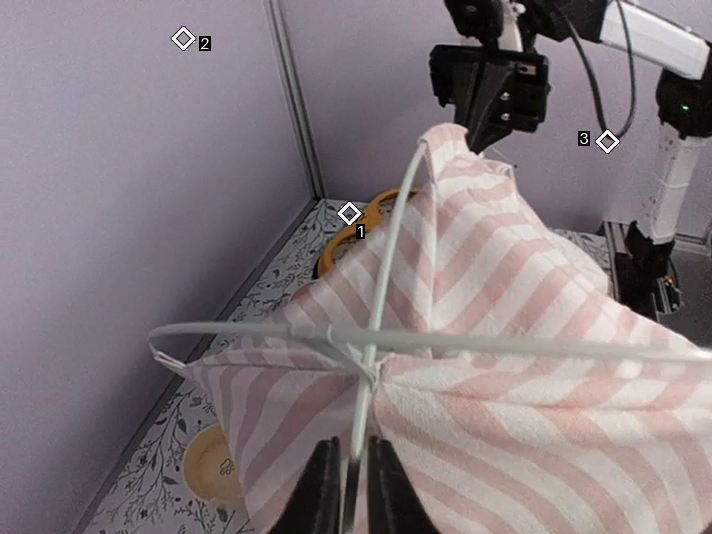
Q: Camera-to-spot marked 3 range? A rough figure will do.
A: 63 centimeters
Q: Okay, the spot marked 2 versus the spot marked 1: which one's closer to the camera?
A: the spot marked 2
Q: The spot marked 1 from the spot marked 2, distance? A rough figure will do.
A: 55 centimeters
